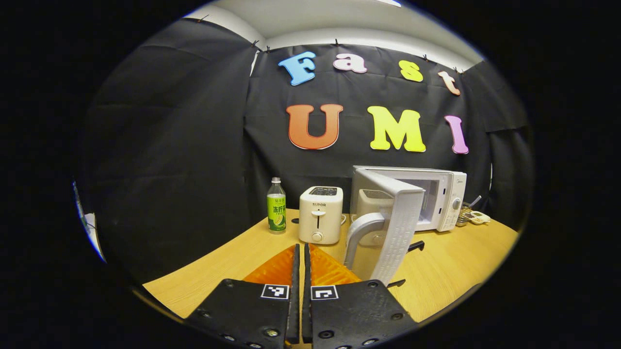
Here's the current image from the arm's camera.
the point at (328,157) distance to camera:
75cm
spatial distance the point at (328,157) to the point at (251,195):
48cm
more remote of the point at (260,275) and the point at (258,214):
the point at (258,214)
